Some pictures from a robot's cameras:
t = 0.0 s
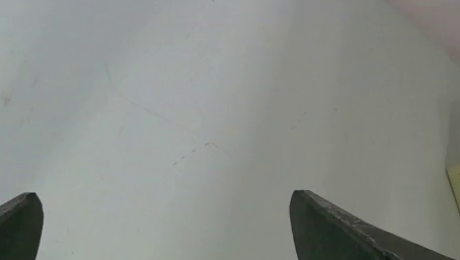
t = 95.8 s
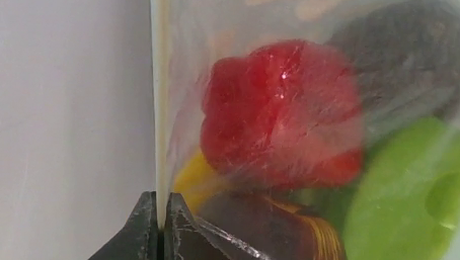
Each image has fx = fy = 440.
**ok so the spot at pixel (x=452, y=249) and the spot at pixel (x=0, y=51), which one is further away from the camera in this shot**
the spot at pixel (x=0, y=51)

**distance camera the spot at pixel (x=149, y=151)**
0.488 metres

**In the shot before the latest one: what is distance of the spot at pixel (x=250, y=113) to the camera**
0.516 metres

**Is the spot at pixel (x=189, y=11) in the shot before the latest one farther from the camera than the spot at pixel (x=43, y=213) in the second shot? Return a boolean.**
true

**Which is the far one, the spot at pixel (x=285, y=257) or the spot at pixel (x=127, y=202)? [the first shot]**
the spot at pixel (x=285, y=257)

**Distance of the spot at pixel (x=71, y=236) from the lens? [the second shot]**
0.409 metres

